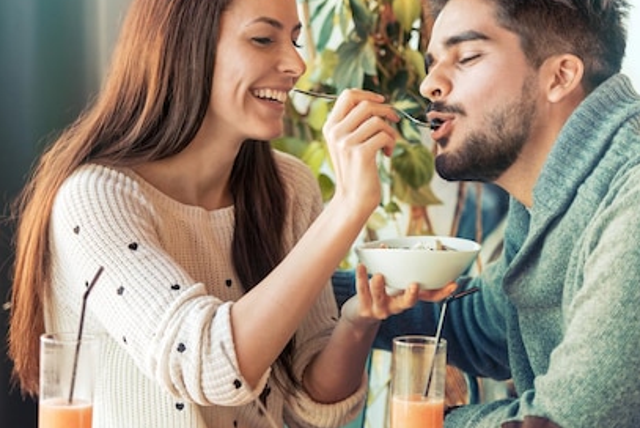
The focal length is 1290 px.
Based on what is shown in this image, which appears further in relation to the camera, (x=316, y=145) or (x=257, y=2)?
(x=316, y=145)

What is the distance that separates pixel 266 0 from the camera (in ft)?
6.88

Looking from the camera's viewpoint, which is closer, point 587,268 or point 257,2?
point 587,268

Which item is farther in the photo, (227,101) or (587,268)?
(227,101)

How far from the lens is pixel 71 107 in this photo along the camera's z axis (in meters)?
2.92

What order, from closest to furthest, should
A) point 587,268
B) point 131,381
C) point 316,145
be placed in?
point 587,268 → point 131,381 → point 316,145

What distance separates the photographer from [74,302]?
1959mm

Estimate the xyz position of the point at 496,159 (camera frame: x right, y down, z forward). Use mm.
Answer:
(276, -85, 2005)

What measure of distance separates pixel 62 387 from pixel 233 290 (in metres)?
0.62

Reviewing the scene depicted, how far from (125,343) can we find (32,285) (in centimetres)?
24

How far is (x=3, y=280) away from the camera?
2767mm

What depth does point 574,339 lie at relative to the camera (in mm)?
1524

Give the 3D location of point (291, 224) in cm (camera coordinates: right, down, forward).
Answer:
(-5, 2, 226)

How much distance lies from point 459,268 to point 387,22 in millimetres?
1533

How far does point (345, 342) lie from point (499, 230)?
198 cm

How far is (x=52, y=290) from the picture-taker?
6.53 feet

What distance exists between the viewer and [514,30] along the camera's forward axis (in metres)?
2.00

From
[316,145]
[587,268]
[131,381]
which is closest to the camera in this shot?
[587,268]

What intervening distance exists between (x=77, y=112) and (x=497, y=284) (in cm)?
125

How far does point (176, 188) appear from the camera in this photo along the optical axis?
2.11 m

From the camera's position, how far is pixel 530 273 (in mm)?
1848

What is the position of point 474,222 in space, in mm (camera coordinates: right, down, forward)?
(451, 26, 3754)

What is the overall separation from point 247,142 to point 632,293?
916 mm
